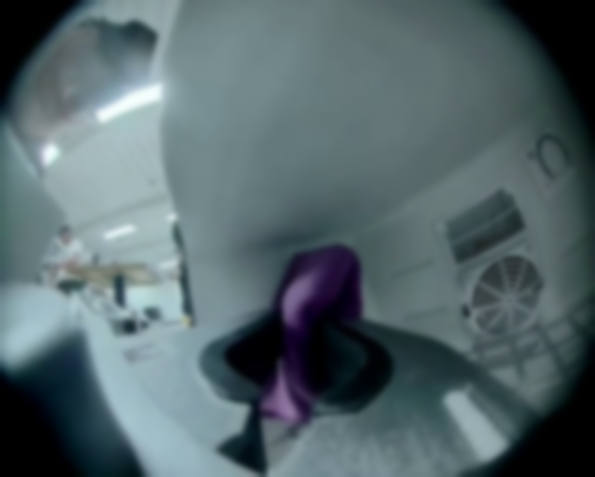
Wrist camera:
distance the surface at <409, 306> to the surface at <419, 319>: 2.0cm
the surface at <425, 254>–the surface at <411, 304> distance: 6.5cm
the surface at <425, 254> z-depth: 13.0cm
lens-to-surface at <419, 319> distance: 12.9cm
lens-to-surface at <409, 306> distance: 13.9cm
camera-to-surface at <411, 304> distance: 13.8cm
